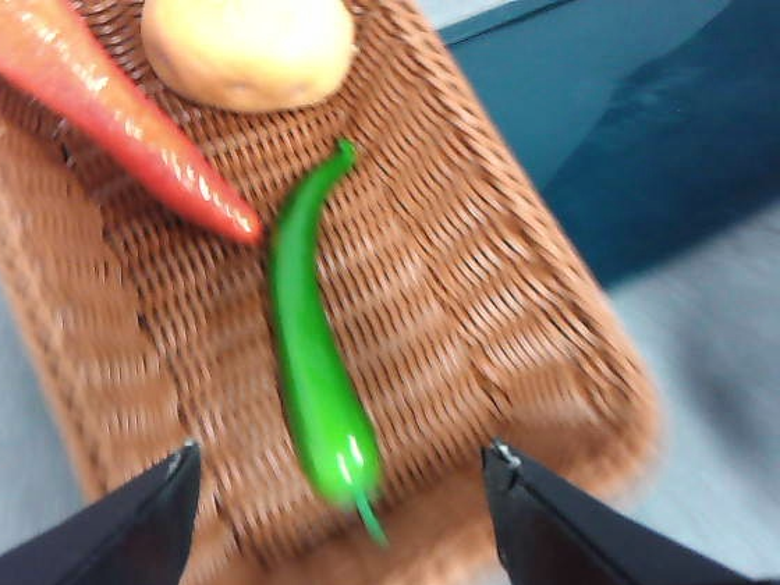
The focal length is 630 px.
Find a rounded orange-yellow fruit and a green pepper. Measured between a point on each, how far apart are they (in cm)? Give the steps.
Rounded orange-yellow fruit: at (247, 50), depth ≈ 25.9 cm
Green pepper: at (314, 350), depth ≈ 24.6 cm
Offset across the image ≈ 12.5 cm
Depth offset = 25.9 - 24.6 = 1.3 cm
Distance = √(offset across the image² + depth offset²) = √(12.5² + 1.3²) = 12.6 cm
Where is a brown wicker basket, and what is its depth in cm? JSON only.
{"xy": [486, 321], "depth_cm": 27.4}
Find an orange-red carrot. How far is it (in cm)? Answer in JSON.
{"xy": [98, 105], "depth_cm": 25.1}
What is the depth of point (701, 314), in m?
0.31
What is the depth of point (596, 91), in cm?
33.8
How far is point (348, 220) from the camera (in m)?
0.30
